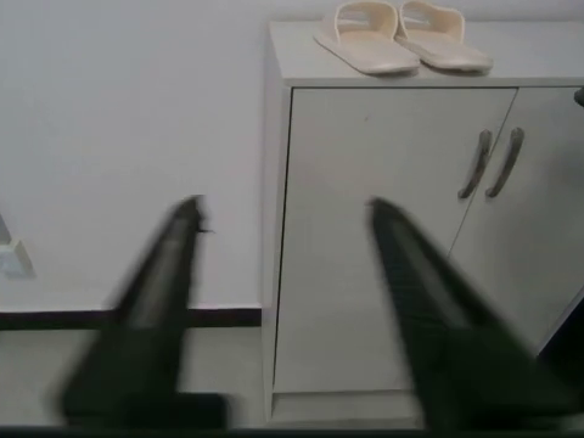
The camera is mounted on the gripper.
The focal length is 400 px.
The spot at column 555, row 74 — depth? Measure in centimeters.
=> It's 41 cm away.
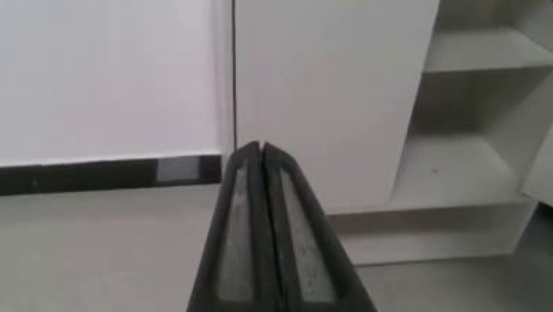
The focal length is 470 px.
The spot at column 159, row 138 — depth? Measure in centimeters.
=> It's 80 cm away.
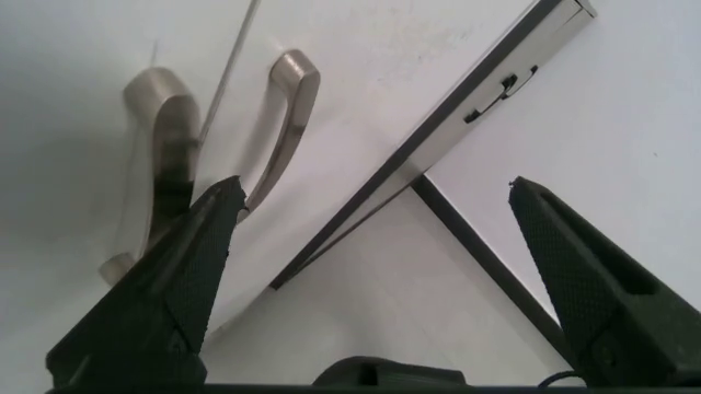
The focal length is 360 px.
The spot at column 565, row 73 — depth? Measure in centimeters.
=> It's 97 cm away.
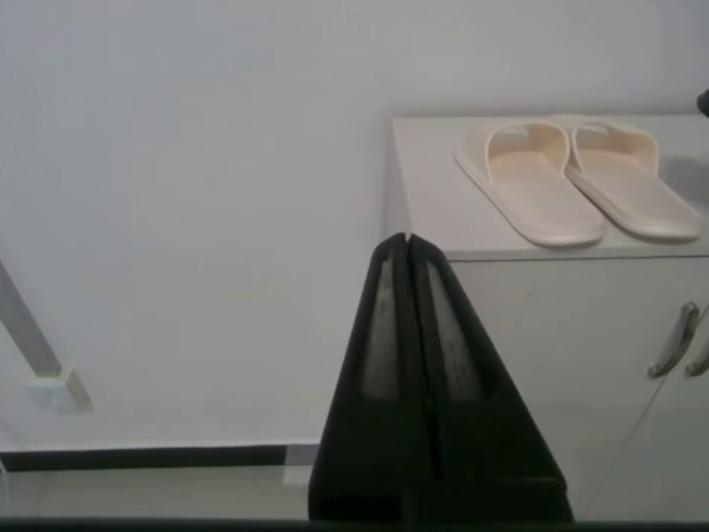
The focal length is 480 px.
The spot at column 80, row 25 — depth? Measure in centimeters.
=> It's 46 cm away.
